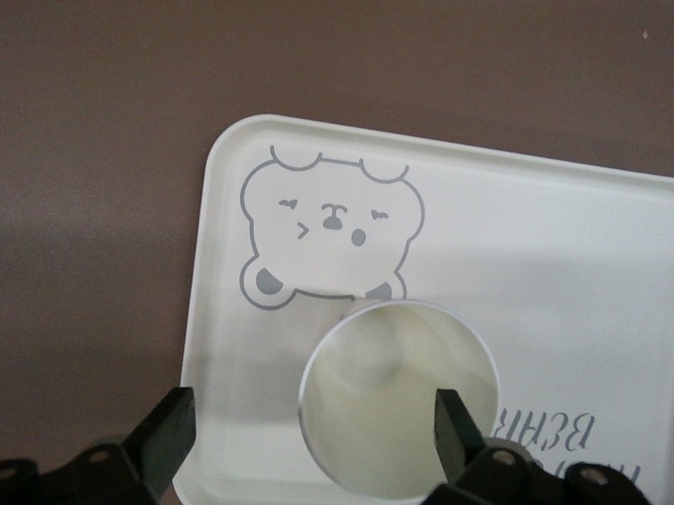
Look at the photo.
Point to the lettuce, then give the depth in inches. Not visible
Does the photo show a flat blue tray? No
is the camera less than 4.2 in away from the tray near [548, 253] No
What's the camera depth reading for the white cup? 8.6 in
